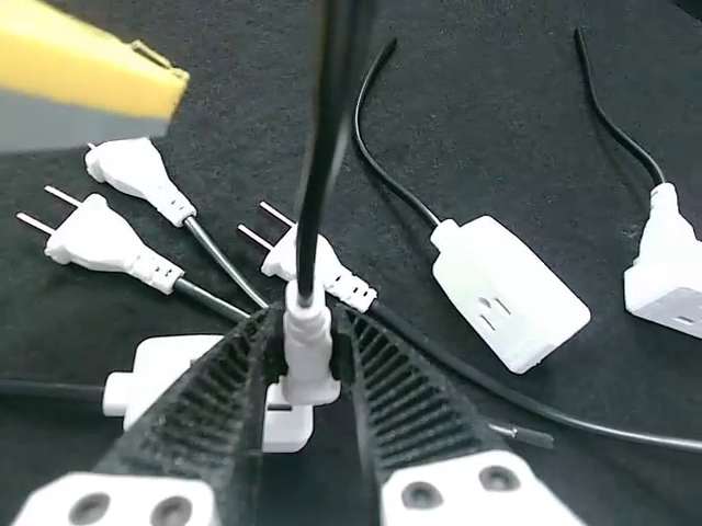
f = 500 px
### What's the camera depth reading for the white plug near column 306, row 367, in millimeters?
121 millimeters

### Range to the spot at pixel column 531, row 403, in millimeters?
163 millimeters

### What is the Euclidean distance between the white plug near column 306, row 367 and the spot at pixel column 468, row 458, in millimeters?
50 millimeters

